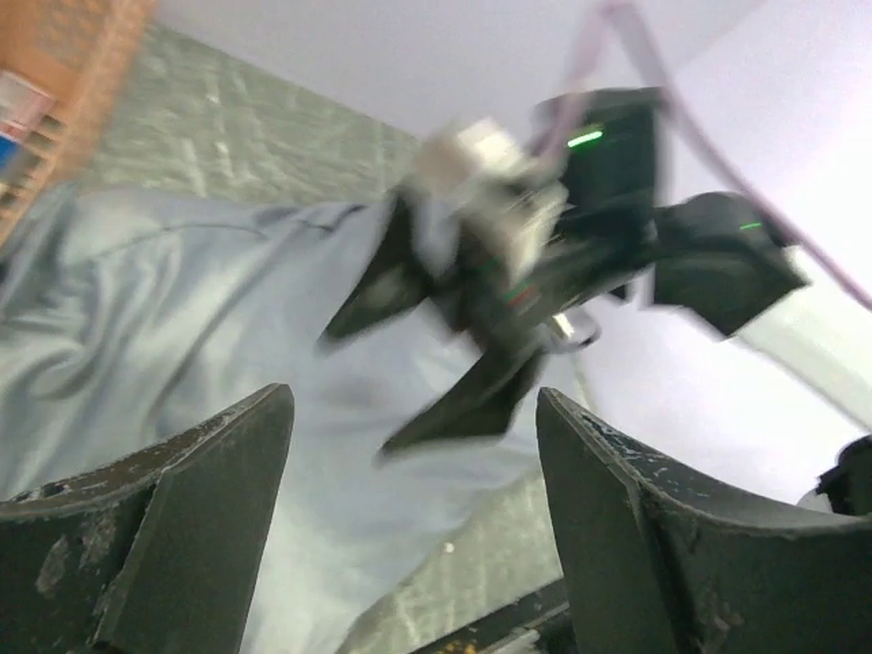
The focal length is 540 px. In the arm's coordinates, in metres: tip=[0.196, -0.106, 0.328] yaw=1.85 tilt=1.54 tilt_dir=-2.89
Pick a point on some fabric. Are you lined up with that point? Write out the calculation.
Fabric: pixel (203, 327)
Spot straight below the gripper: (95, 585)
Error right in the image ≈ -0.014 m, ignoring height (the point only appears right of the landing spot because of the viewpoint)
Error up in the image ≈ 0.146 m
Image right, in the arm's axes = (cos(yaw), sin(yaw)) = (cos(1.85), sin(1.85)) = (-0.276, 0.961)
Image up, in the arm's axes = (-sin(yaw), cos(yaw)) = (-0.961, -0.276)
Move = error right × image right + error up × image up = -0.014 × (-0.276, 0.961) + 0.146 × (-0.961, -0.276) = (-0.136, -0.054) m
Target = tip + move = (0.196, -0.106) + (-0.136, -0.054) = (0.060, -0.160) m
Distance to move = √((-0.136)² + (-0.054)²) = 0.146 m
Lined up (within 0.02 m)? 0.146 ≥ 0.02, so no
